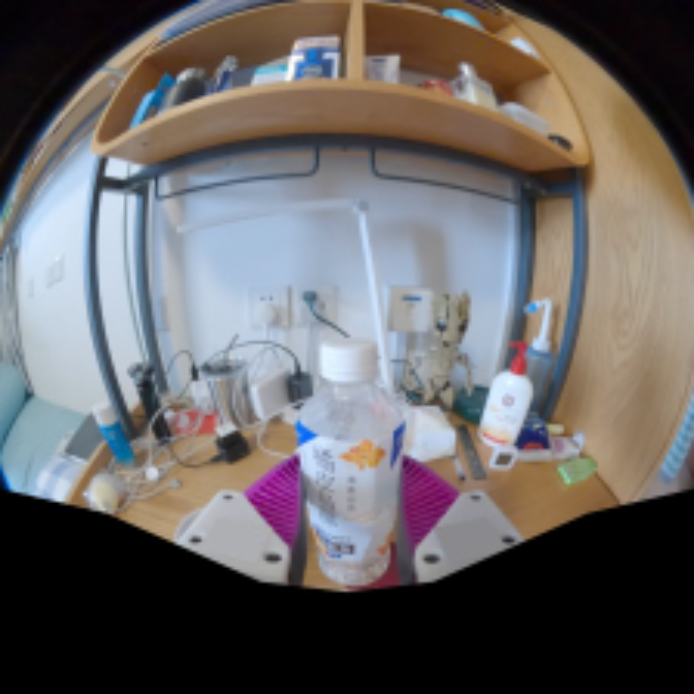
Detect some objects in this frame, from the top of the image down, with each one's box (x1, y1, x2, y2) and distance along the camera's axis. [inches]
- white desk lamp: [177, 198, 393, 393]; 15.2 in
- robot figurine: [403, 291, 471, 409]; 18.6 in
- water flosser: [524, 297, 555, 412]; 16.1 in
- white pump bottle: [477, 344, 533, 446]; 14.4 in
- metal cup: [201, 359, 254, 428]; 16.0 in
- black power adapter: [288, 369, 313, 403]; 18.2 in
- white tissue pack: [403, 406, 455, 462]; 15.0 in
- black power adapter: [211, 421, 251, 462]; 14.7 in

